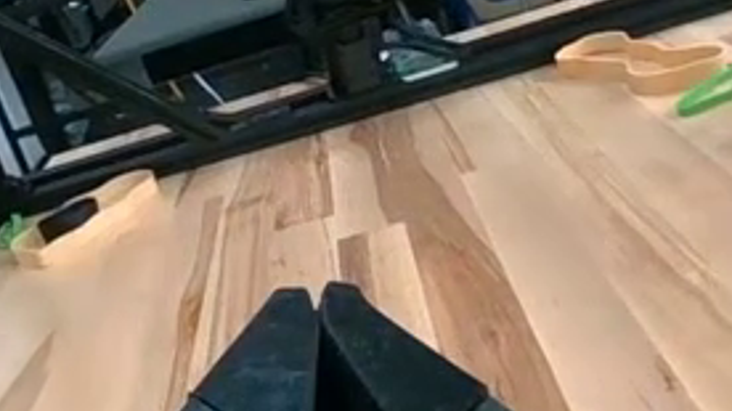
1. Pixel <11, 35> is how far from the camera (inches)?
Around 27.8 inches.
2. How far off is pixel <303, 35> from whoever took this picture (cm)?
Somewhere near 75.8 centimeters.
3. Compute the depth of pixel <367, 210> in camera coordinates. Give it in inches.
It's 23.1 inches away.
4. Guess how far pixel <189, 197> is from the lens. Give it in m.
0.698 meters, roughly.
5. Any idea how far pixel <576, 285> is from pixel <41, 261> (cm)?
Estimated: 41.4 centimeters.
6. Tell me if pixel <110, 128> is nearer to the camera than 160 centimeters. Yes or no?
Yes
